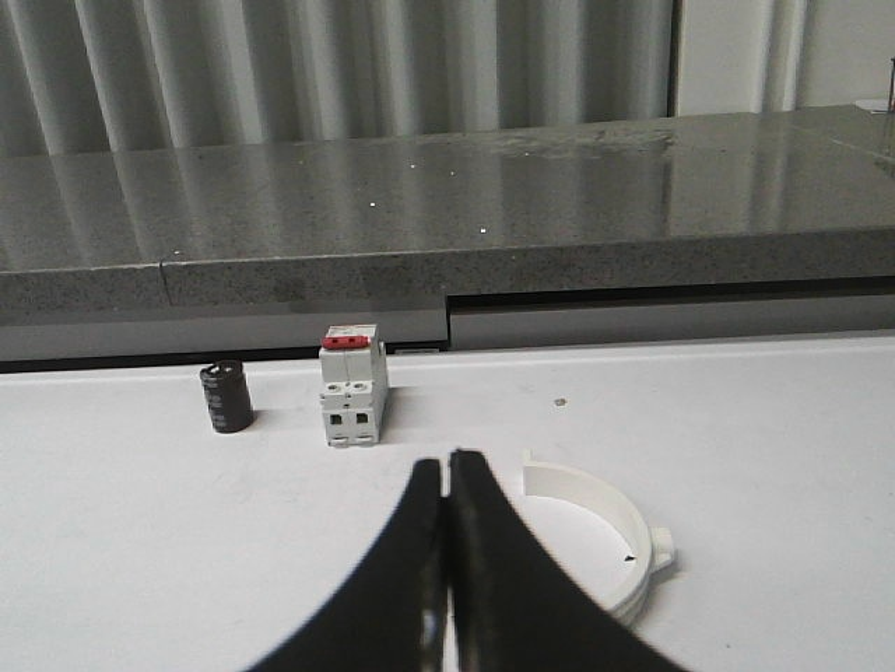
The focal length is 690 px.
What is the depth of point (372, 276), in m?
0.56
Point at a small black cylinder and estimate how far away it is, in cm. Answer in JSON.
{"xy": [221, 378], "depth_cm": 48.5}
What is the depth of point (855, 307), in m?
0.57
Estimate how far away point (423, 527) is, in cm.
8.8
